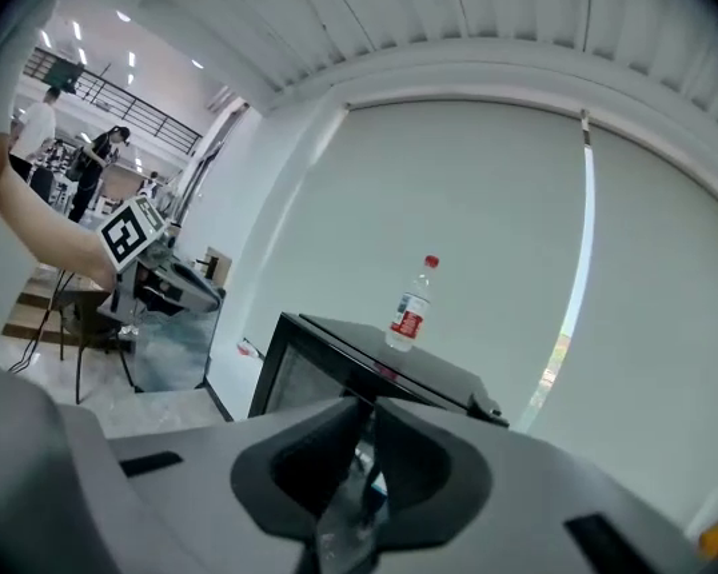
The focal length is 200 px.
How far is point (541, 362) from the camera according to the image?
580 mm

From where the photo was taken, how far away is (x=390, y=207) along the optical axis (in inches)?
41.15

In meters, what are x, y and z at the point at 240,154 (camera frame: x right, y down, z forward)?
(-1.323, -1.499, 1.871)

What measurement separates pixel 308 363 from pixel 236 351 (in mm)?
1439

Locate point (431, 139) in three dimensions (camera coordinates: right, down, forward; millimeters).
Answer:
(420, -880, 1010)

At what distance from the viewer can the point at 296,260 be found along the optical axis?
1303 millimetres

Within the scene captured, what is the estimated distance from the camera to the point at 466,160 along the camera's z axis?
2.909ft

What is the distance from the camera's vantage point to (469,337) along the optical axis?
0.742m

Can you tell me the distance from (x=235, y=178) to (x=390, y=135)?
5.078ft

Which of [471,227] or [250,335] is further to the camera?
[250,335]

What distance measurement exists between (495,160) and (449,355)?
38.84 inches

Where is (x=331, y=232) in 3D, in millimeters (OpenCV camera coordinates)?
(-166, -330, 1204)

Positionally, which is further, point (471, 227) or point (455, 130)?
point (455, 130)

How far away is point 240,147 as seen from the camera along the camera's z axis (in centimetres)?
194.8

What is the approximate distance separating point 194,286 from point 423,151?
1257mm

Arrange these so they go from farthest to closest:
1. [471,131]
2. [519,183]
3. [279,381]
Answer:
[471,131], [519,183], [279,381]

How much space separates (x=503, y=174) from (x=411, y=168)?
0.488 metres

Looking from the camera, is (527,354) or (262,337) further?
(262,337)

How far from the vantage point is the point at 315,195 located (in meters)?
1.359

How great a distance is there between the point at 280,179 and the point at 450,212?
116.4 centimetres

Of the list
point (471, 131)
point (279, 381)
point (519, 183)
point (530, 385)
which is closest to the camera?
point (279, 381)

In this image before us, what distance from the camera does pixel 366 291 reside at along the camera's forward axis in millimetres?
1010

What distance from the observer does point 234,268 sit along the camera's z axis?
1298 mm
